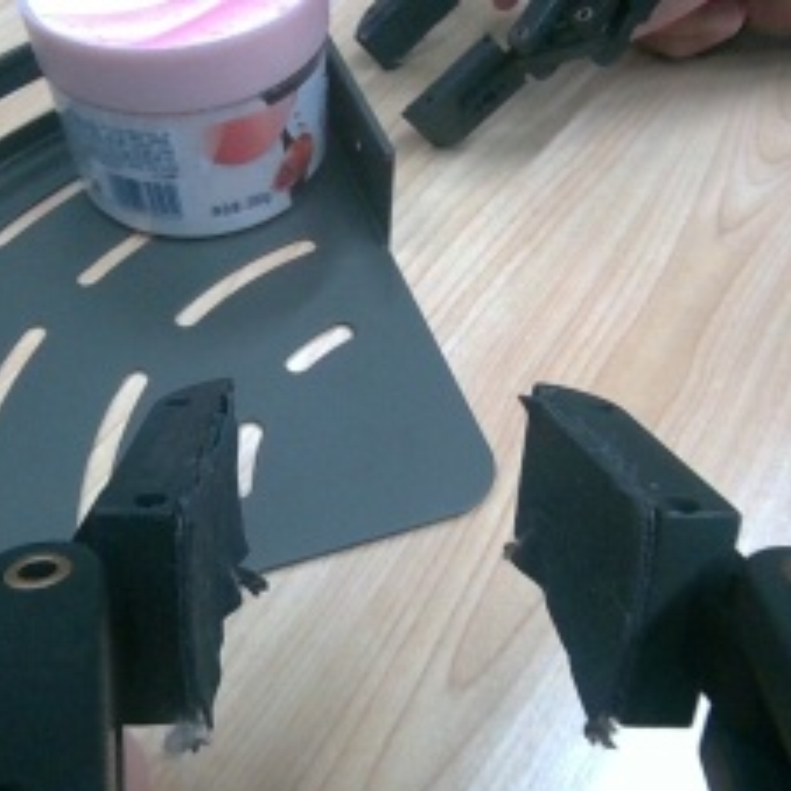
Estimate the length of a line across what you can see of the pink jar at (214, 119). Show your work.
Actual size: about 8.3 cm
Edge pixels: (64, 119), (323, 119)
Apparent size = 323 - 64 = 259 px
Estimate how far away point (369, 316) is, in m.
0.243
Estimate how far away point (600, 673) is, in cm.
8.6
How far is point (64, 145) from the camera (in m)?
0.294
